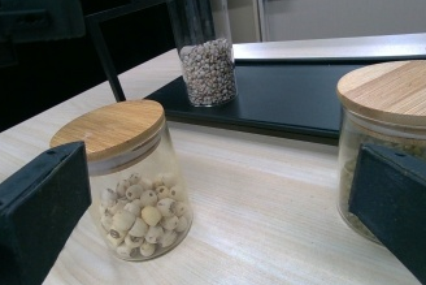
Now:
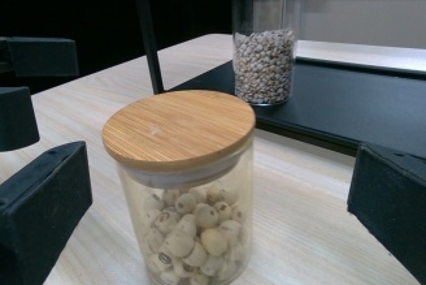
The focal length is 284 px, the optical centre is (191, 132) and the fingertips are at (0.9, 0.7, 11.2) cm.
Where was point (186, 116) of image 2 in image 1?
[113, 121]
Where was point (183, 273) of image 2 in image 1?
[132, 244]
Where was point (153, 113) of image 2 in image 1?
[90, 122]
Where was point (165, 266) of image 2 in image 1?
[117, 240]
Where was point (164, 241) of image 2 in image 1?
[112, 220]
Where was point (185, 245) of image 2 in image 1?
[127, 220]
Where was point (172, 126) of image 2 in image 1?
[101, 129]
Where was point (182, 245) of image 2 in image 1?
[125, 220]
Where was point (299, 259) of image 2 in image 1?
[229, 223]
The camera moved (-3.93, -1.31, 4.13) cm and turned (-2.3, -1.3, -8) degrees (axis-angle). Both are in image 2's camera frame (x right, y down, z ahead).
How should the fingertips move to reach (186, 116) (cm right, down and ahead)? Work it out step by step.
In image 1: (113, 121)
Lens distortion: small
With the camera's turn undone = (113, 121) rotated by (2.3, 1.3, 8) degrees = (123, 99)
Parallax in x = 123 - 186 = -63 px
Pixels from centre = 123 - 191 = -68 px
Depth = (focal length * move right - pixels from centre * move ahead) / parallax = (284 * (-3.93) - (-68) * 4.13) / (-63) = (-1116.12 - (-280.84)) / (-63) = -835.28 / (-63) = 13.3 cm
Right of the camera = (x - centre x) * depth / focal length = (186 - 191) * 13.3 / 284 = -0.2 cm
Down from the camera = (y - centre y) * depth / focal length = (116 - 132) * 13.3 / 284 = -0.7 cm
Offset = (right, down, depth) - fingertips = (-0.2, -0.7, 13.3) - (0.9, 0.7, 11.2) = (-1.1, -1.4, 2.1) cm
Between the fingers? no
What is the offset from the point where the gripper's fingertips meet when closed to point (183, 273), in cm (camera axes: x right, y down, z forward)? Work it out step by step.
In image 1: (132, 244)
Lens distortion: small
With the camera's turn undone = (132, 244) rotated by (2.3, 1.3, 8) degrees = (126, 222)
Parallax in x = 126 - 183 = -57 px
Pixels from centre = 126 - 191 = -65 px
Depth = (focal length * move right - pixels from centre * move ahead) / parallax = (284 * (-3.93) - (-65) * 4.13) / (-57) = (-1116.12 - (-268.45)) / (-57) = -847.67 / (-57) = 14.9 cm
Right of the camera = (x - centre x) * depth / focal length = (183 - 191) * 14.9 / 284 = -0.4 cm
Down from the camera = (y - centre y) * depth / focal length = (273 - 132) * 14.9 / 284 = 7.4 cm
Offset = (right, down, depth) - fingertips = (-0.4, 7.4, 14.9) - (0.9, 0.7, 11.2) = (-1.3, 6.7, 3.7) cm
Between the fingers? no
